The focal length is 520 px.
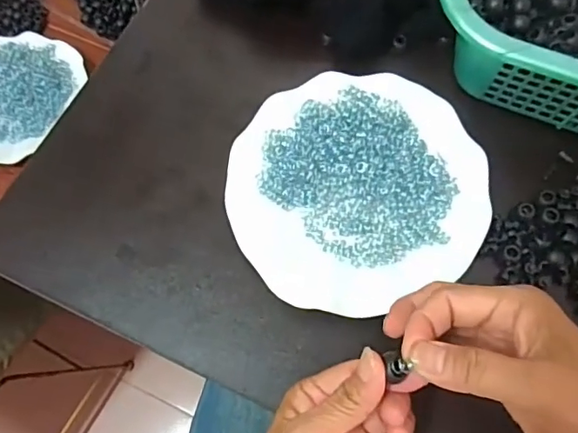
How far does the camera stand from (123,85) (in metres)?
0.43

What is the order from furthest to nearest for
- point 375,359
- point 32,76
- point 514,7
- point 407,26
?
point 32,76 > point 407,26 > point 514,7 > point 375,359

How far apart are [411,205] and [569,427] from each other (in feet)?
0.60

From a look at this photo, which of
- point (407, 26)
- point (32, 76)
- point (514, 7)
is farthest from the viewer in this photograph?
point (32, 76)

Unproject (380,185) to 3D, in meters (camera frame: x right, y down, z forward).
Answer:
(0.068, -0.023, 0.385)

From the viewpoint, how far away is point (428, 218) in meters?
0.38

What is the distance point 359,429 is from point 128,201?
231mm

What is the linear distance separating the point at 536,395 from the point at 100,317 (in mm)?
277

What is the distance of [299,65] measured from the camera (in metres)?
0.45

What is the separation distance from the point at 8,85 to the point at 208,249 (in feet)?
1.42

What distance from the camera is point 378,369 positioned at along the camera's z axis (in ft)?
0.86

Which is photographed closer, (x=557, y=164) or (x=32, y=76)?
(x=557, y=164)

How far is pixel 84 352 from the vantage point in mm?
977

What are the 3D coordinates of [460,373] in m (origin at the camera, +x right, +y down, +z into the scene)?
(0.082, 0.075, 0.247)

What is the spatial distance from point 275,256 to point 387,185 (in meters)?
0.10

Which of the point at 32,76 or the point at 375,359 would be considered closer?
the point at 375,359

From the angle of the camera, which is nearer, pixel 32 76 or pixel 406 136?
pixel 406 136

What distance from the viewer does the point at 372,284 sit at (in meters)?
0.36

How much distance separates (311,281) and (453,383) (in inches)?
5.38

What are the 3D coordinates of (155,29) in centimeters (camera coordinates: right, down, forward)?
(-11.5, -16.0, 45.2)

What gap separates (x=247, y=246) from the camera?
0.37 metres

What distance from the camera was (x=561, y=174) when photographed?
1.283 ft

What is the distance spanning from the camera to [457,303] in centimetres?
27.5
